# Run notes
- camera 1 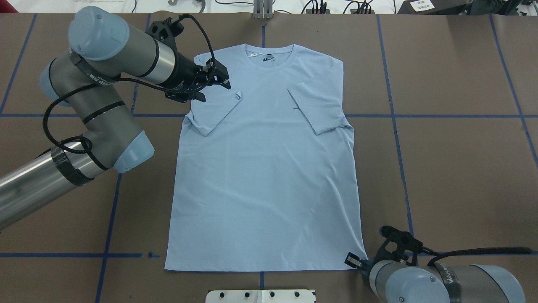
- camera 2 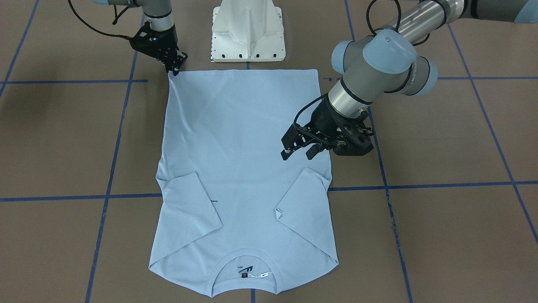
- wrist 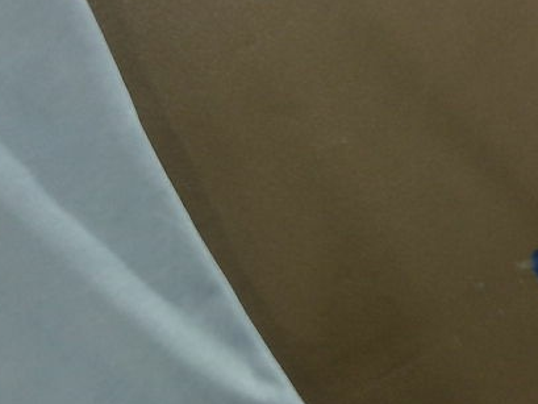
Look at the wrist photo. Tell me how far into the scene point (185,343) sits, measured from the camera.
approx. 160 millimetres
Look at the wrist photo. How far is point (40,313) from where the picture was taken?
approx. 163 millimetres
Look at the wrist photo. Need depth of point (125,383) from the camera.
approx. 160 millimetres
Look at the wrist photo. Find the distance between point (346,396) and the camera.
approx. 161 millimetres
